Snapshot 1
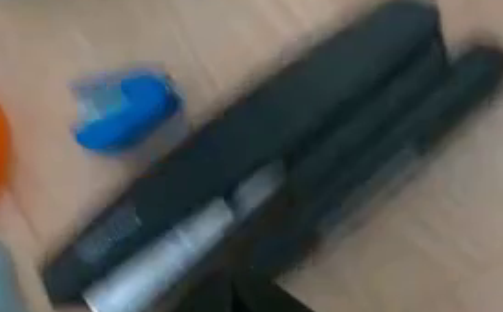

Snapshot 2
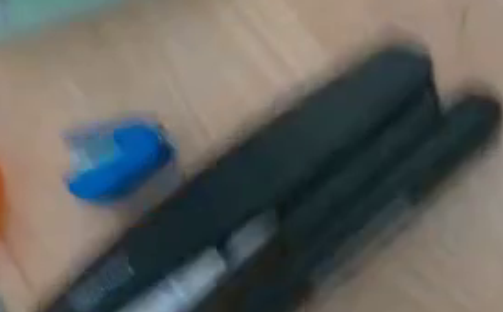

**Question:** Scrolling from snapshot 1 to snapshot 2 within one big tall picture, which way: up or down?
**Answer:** up

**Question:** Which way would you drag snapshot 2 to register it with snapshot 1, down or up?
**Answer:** up

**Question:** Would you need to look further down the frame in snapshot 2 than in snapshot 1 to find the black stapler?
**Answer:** yes

